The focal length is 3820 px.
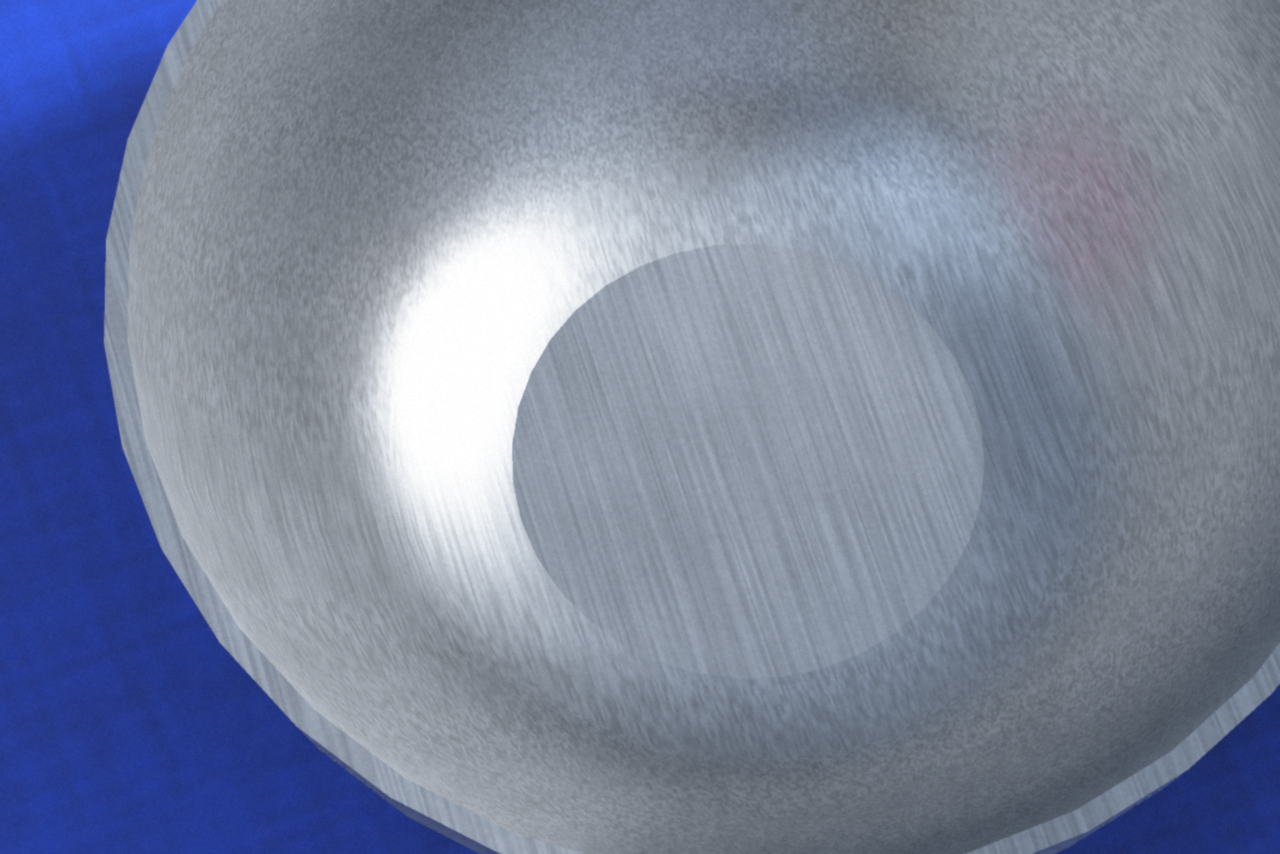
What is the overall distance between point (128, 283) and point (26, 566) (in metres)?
0.070

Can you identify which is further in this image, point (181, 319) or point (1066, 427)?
point (1066, 427)

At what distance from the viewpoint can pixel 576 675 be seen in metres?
0.533

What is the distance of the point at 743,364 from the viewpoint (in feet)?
1.820

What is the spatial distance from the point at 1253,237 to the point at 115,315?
15.7 centimetres

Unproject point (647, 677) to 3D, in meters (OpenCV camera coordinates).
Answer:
(0.001, 0.035, 0.535)

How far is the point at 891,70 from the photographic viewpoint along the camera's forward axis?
0.558 meters

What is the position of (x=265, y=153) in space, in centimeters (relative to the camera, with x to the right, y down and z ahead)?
(-5.2, -3.8, 53.0)

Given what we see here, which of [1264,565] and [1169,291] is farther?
[1169,291]

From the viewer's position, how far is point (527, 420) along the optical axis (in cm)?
55.1

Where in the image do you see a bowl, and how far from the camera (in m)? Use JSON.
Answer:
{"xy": [719, 404], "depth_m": 0.552}

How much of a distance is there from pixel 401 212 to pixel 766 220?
5.5 centimetres

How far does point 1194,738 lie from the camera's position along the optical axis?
1.534 ft

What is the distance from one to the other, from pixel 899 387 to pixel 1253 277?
55mm

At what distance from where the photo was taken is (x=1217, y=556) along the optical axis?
1.701 feet

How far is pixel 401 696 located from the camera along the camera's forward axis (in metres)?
0.513

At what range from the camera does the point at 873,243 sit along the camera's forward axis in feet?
1.841
